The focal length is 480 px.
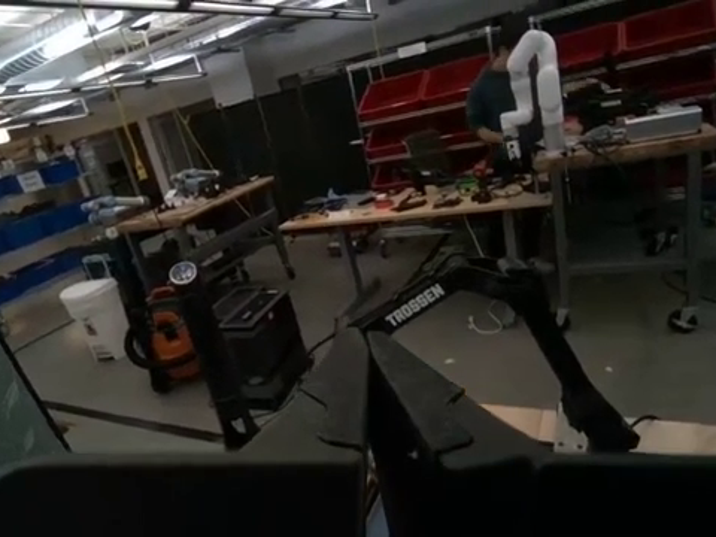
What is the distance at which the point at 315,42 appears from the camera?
5222 millimetres

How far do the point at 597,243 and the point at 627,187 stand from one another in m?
0.514

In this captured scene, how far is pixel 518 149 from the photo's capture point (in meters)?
2.576

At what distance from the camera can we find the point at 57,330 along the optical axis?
4.421 meters

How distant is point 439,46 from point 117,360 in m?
3.434

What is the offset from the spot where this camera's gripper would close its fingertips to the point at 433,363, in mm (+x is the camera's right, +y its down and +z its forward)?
(414, 512, 2627)

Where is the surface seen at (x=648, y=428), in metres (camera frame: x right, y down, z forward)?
(0.507, 0.281, 0.870)

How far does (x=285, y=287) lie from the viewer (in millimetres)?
4211

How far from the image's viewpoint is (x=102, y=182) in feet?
16.892

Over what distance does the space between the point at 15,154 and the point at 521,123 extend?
5069mm

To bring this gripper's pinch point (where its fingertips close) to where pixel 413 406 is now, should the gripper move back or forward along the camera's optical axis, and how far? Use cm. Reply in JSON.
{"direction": "back", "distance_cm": 3.8}

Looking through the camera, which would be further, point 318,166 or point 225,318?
point 318,166

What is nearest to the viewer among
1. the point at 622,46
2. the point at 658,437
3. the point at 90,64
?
the point at 658,437

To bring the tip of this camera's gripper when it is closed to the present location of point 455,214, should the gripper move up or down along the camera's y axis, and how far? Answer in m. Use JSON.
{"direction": "up", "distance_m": 0.324}

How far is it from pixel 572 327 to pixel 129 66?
513.3 centimetres

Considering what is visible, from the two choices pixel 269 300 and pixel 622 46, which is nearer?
pixel 269 300

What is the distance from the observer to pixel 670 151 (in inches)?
87.03

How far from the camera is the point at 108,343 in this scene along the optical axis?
3.516 meters

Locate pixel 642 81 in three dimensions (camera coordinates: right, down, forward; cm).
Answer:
(193.8, -128.1, 341.5)

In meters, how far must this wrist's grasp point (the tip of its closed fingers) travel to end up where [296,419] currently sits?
0.046

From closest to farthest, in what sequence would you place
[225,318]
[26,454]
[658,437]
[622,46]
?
[658,437] → [26,454] → [225,318] → [622,46]

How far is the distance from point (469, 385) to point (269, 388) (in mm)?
1069

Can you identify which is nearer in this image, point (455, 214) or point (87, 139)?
point (455, 214)

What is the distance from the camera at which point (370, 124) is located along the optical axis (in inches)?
146.97

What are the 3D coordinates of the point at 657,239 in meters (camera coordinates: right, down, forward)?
(1.790, -0.174, 3.000)

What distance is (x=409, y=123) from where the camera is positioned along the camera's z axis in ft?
12.086

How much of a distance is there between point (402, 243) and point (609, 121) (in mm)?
2271
